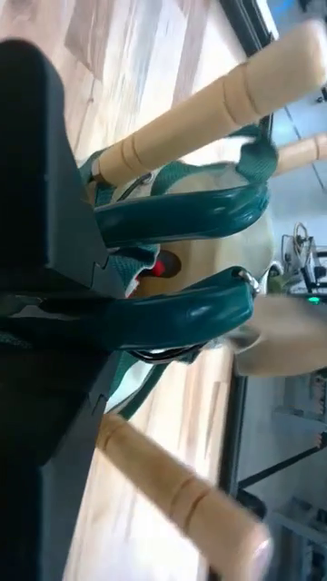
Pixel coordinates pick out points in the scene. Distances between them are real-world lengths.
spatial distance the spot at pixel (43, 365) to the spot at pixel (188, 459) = 354 mm.
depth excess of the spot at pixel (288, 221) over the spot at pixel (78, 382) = 2933 mm.
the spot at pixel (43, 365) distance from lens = 74 mm.
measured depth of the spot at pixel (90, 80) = 260 mm.
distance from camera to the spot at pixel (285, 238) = 2966 mm.
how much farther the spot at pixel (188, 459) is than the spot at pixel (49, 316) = 279 mm.
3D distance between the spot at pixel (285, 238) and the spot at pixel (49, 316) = 3198 mm.
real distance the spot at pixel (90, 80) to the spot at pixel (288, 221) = 3097 mm.
